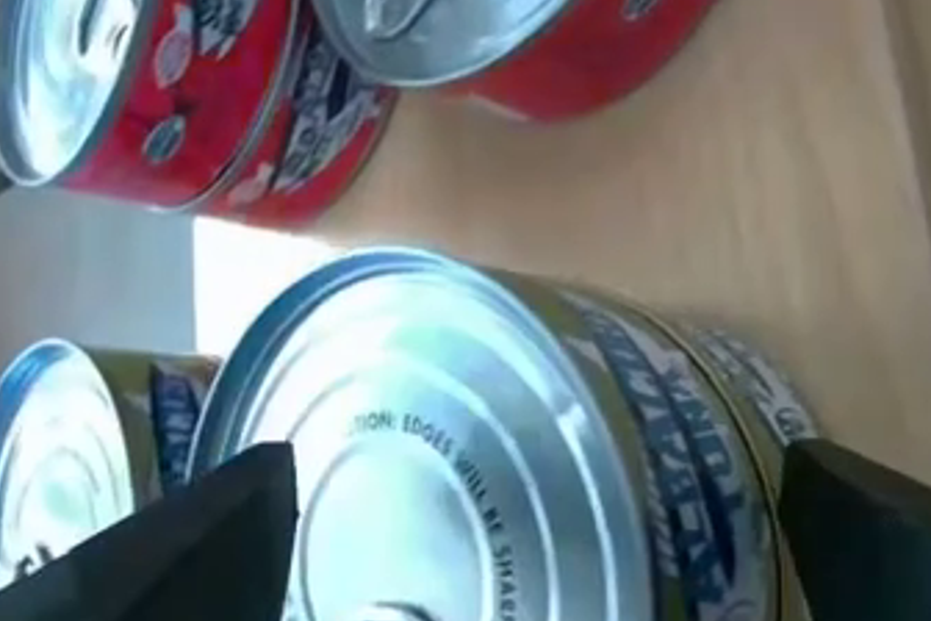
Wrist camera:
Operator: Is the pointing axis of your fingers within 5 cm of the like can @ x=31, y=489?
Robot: no
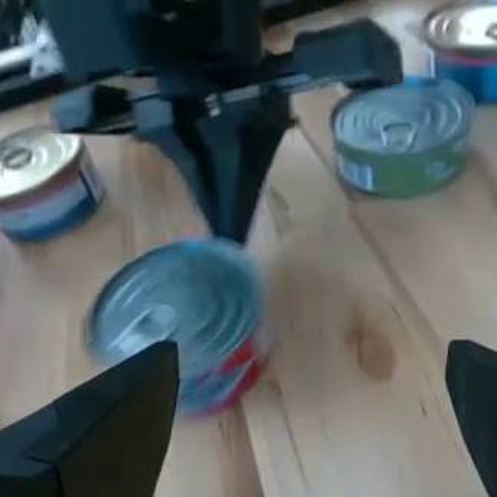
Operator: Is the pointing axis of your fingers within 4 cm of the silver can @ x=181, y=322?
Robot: no
